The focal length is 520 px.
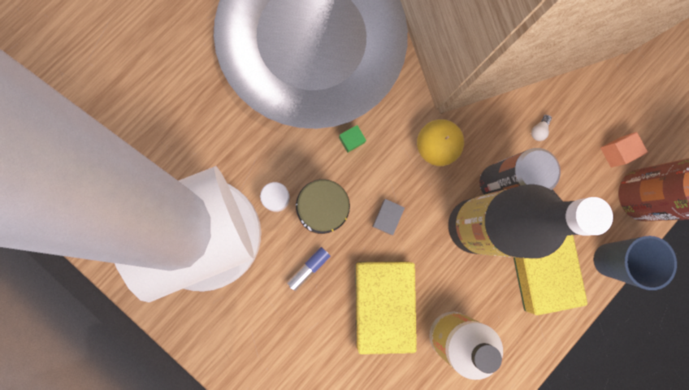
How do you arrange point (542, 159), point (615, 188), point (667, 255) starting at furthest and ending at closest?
point (615, 188) → point (667, 255) → point (542, 159)

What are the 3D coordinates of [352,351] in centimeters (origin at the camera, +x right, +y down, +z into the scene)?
(1.0, 20.6, 69.1)

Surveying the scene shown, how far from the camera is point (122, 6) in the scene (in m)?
0.71

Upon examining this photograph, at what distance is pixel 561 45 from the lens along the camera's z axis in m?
0.55

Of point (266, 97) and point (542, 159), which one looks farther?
point (266, 97)

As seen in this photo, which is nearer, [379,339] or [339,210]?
[339,210]

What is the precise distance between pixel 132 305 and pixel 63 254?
402 millimetres

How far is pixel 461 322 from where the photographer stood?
627 millimetres

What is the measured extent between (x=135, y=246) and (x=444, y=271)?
17.89 inches

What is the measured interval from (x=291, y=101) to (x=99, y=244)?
0.43 metres

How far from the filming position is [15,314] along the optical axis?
1.874ft

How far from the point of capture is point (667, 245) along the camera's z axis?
0.64 metres

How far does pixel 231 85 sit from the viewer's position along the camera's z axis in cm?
69.6

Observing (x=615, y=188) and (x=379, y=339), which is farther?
(x=615, y=188)

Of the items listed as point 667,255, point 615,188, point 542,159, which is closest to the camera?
point 542,159

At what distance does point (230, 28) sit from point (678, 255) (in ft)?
4.38

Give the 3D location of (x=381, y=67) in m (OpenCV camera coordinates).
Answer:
(0.050, -0.175, 0.716)

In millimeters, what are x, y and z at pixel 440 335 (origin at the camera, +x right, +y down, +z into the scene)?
(119, 173, 648)

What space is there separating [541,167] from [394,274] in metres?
0.22

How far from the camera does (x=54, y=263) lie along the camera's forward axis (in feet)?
2.49

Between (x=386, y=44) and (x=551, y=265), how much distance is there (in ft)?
1.21

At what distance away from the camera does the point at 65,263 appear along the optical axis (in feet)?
2.60

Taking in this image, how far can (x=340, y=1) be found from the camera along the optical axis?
0.73 meters
